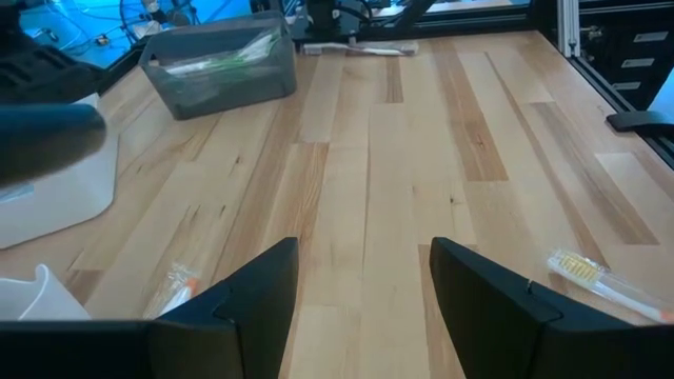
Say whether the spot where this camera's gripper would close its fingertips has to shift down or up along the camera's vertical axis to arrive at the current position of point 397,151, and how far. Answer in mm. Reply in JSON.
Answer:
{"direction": "up", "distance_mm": 64}

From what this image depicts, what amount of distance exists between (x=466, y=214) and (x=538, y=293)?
235 millimetres

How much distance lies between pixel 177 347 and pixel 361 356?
0.20 metres

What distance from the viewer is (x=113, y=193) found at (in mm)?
364

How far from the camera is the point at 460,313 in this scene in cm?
8.6

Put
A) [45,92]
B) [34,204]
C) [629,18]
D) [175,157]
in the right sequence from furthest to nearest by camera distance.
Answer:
[629,18] → [175,157] → [34,204] → [45,92]

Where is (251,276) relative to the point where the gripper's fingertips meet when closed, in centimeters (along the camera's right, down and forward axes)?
(-2.9, -0.1, -3.5)

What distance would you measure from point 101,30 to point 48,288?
4322 mm

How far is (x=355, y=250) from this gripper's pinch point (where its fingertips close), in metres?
0.17

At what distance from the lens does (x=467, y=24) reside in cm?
57.3

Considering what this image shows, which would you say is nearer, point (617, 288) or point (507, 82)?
point (617, 288)

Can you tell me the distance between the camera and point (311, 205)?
1.055 ft

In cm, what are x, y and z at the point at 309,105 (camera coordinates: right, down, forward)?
(-4.1, -11.7, 46.1)

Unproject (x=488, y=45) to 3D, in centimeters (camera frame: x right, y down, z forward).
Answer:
(23.9, -23.6, 54.2)

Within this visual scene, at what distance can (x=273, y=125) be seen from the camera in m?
0.43

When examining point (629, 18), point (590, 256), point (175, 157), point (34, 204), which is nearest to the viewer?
point (590, 256)

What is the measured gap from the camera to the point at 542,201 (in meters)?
0.29

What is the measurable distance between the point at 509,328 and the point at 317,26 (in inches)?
24.50

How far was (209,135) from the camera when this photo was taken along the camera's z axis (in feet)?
1.42

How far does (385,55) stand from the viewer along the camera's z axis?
1.816 feet

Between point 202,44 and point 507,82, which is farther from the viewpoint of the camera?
point 202,44

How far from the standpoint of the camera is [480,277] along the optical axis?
0.08 meters

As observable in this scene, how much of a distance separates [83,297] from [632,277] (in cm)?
41.4

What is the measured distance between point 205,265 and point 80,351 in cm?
26.8

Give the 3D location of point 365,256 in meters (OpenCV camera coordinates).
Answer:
(0.021, 0.051, 0.274)

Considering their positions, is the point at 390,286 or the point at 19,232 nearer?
the point at 390,286

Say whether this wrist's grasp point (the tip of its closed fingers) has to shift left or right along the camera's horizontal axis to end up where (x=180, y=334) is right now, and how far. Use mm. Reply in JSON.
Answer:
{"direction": "left", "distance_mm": 28}
